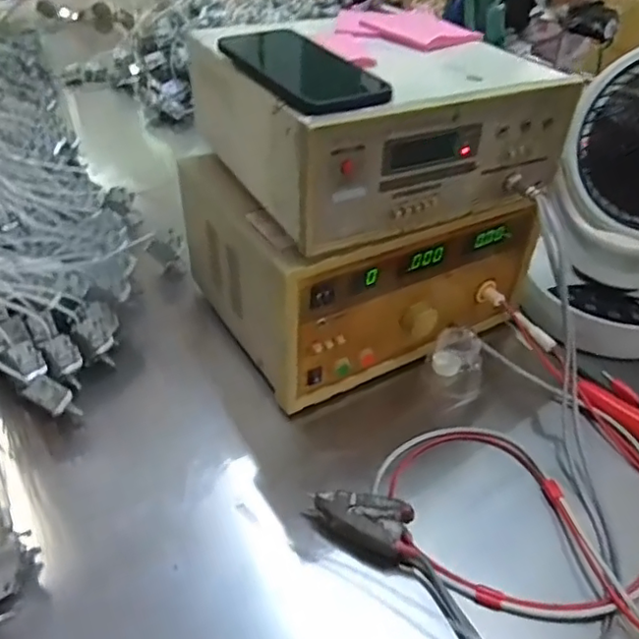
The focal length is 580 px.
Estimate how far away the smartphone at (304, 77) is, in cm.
47.4
